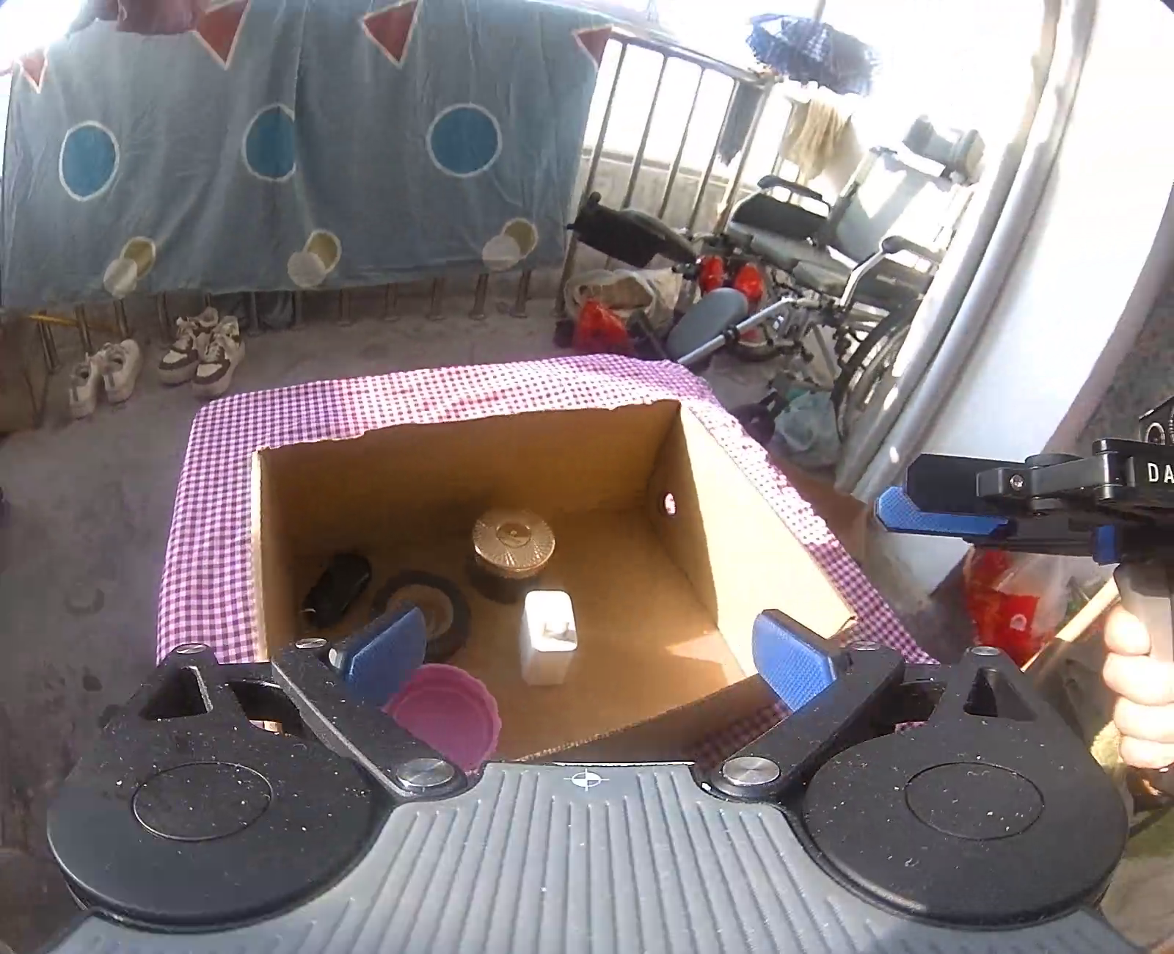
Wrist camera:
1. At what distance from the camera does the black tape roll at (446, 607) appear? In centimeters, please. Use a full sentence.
The z-distance from the camera to the black tape roll at (446, 607) is 33.3 cm.
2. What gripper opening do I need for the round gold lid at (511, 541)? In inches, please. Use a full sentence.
Width-wise, the round gold lid at (511, 541) comes in at 2.1 in.
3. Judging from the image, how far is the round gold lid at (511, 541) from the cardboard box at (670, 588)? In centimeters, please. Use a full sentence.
The estimated distance from the cardboard box at (670, 588) to the round gold lid at (511, 541) is 12.7 cm.
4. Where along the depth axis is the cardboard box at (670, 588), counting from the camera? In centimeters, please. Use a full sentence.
From the lens, the cardboard box at (670, 588) is about 39.8 cm away.
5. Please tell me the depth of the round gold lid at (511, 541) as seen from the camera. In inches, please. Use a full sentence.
In this image, the depth of the round gold lid at (511, 541) is roughly 13.7 in.
